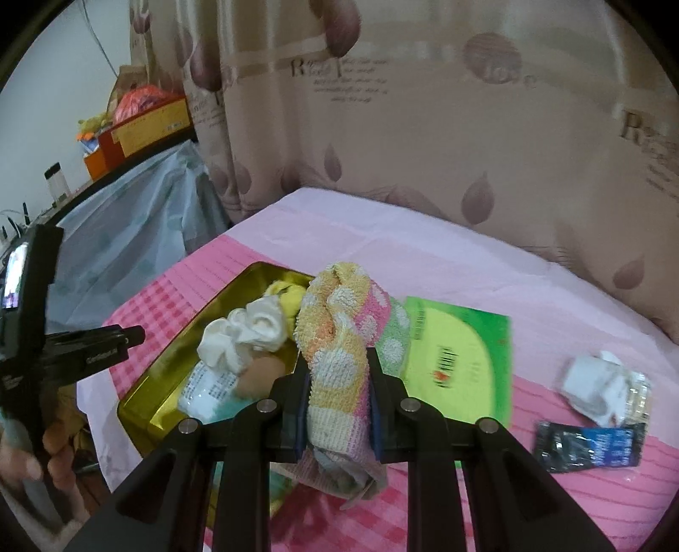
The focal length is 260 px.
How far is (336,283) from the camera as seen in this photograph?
0.14m

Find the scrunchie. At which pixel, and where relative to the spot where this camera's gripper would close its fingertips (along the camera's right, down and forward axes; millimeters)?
[246, 336], offset (-74, 2, 69)

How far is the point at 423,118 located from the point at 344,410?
1.271 feet

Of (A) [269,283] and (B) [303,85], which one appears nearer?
(A) [269,283]

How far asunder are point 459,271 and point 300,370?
0.29 meters

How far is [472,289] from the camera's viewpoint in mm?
298

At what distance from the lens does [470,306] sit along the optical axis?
11.02 inches

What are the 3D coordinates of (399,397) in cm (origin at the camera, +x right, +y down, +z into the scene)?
(2.1, 3.7, 8.2)

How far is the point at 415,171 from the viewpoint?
389 mm

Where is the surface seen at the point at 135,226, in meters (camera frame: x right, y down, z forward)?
(-0.610, -0.182, 0.596)

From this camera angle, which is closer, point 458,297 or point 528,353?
point 528,353

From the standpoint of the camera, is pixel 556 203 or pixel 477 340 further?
pixel 556 203

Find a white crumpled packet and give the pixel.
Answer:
(603, 391)

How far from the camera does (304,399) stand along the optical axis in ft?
0.28

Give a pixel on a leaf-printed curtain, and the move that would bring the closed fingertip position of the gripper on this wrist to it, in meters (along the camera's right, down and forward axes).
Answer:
(425, 149), offset (0.133, -0.251, 0.219)

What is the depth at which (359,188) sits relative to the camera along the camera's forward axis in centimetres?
48.7

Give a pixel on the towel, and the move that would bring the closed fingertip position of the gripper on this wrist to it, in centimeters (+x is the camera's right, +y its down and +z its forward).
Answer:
(340, 340), offset (0.0, -1.5, -2.5)

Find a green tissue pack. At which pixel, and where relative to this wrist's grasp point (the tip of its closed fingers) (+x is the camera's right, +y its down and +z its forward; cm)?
(463, 357), offset (8.8, 1.3, 3.7)

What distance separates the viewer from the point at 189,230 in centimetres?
70.3

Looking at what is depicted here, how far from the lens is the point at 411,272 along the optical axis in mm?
330

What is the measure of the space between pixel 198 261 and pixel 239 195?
22.1 centimetres

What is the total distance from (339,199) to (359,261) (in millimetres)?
203

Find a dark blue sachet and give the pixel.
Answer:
(590, 444)
